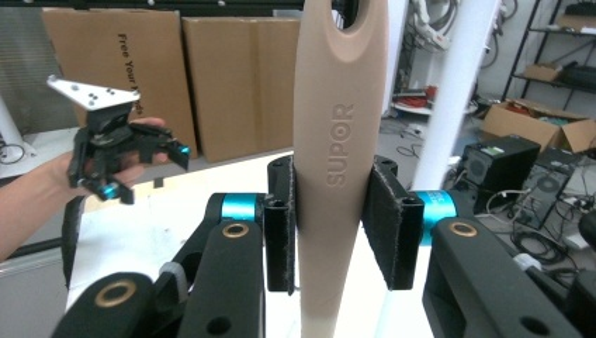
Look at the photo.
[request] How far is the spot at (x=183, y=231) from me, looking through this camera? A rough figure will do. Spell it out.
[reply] two feet
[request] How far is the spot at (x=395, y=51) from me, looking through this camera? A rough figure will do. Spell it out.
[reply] eight feet
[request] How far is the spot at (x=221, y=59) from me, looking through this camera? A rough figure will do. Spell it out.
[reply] six feet
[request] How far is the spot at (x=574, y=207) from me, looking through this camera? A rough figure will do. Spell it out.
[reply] five feet
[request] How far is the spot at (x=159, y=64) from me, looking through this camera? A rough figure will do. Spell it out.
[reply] six feet
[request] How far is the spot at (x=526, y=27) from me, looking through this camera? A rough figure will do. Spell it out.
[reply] nine feet
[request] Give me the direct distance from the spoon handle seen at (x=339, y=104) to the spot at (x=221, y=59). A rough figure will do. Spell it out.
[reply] six feet
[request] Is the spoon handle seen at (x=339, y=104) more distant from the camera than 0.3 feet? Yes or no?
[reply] no
